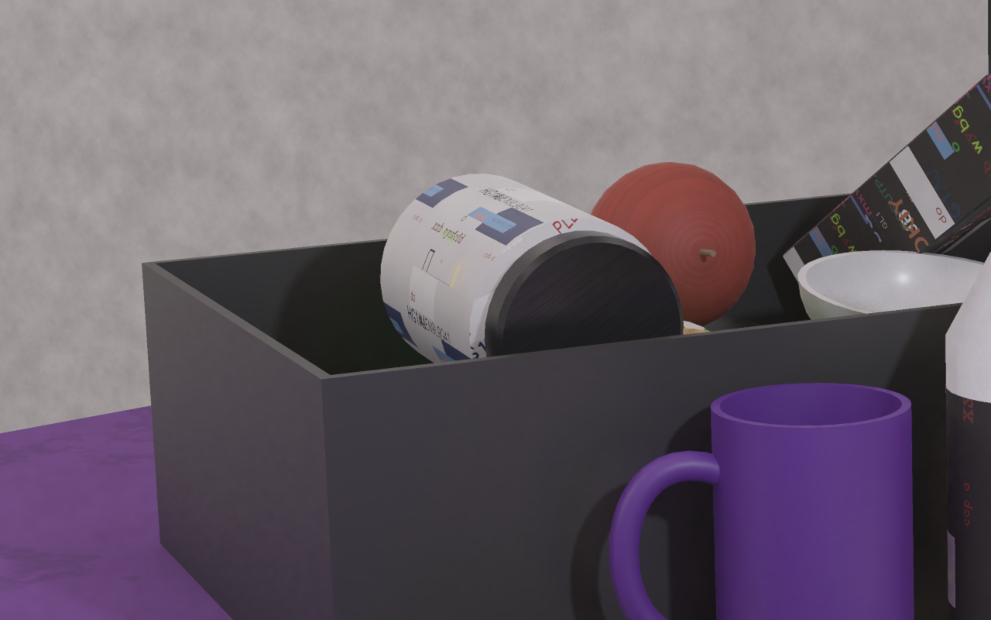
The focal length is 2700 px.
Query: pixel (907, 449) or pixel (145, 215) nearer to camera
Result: Pixel (907, 449)
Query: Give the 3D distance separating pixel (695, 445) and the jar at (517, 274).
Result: 8.5 cm
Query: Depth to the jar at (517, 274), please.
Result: 92.2 cm
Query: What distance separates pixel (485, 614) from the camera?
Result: 90.9 cm
